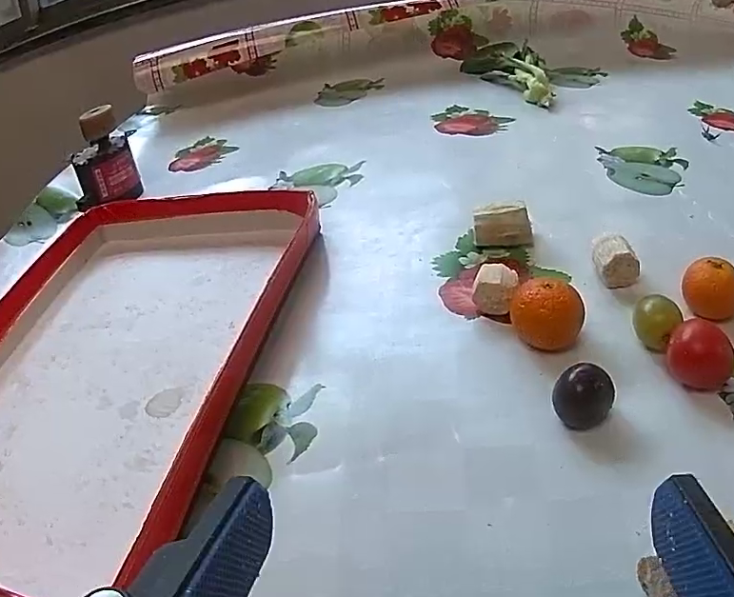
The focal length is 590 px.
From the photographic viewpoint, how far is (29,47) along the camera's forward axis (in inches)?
56.04

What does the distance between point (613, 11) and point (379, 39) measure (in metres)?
0.324

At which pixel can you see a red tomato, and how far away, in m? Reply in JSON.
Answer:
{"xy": [699, 353], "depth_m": 0.229}

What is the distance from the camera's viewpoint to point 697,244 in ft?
1.081

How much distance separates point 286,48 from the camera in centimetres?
65.7

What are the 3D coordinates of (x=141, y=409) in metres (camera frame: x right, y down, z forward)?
(-0.119, 0.056, 0.288)

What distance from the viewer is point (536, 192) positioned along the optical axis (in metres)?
0.406

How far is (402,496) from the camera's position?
8.91 inches

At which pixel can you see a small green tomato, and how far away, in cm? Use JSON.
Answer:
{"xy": [656, 320], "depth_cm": 25.6}

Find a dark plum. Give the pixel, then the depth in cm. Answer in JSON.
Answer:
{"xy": [584, 396], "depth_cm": 22.6}

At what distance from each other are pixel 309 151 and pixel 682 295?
352 mm

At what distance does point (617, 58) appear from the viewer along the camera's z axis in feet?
2.211

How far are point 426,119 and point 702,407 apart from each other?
404mm

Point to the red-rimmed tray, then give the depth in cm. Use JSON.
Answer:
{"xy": [93, 368], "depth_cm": 32.1}

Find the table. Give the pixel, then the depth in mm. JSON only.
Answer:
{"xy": [394, 510], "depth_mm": 221}

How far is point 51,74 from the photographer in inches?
57.90

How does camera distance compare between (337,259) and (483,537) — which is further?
(337,259)

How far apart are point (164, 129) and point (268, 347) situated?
47.4 cm

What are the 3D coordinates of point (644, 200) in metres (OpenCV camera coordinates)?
(0.195, -0.072, 0.379)

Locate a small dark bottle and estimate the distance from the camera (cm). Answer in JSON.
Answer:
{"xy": [106, 163], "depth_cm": 48.2}

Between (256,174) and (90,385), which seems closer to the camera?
(90,385)

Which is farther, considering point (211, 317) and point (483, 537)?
point (211, 317)

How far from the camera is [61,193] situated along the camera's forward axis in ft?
1.701
